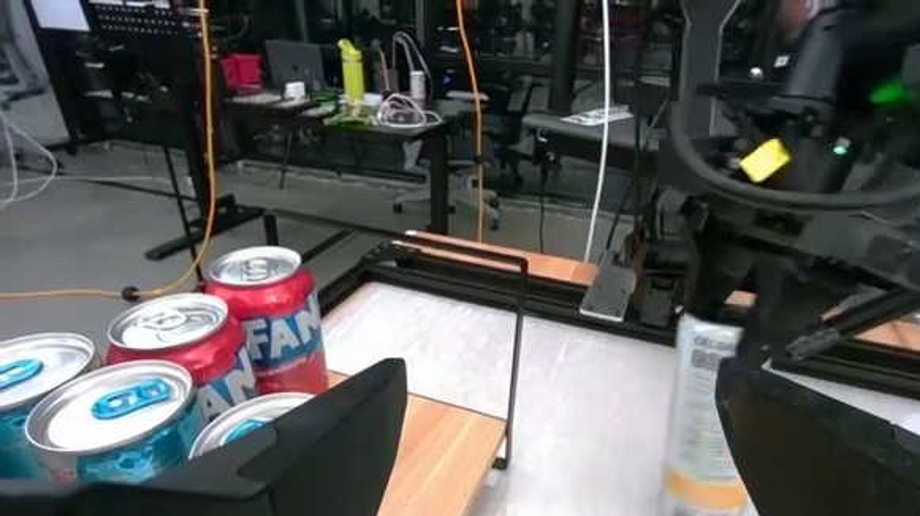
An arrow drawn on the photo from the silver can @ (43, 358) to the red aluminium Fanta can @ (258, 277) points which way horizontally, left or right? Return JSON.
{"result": "right"}

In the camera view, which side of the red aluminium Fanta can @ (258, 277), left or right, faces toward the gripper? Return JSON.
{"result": "right"}

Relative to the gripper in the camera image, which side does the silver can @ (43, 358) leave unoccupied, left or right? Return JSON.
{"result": "right"}

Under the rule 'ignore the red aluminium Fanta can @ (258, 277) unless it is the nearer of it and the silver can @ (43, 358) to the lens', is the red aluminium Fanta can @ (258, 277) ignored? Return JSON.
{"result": "yes"}

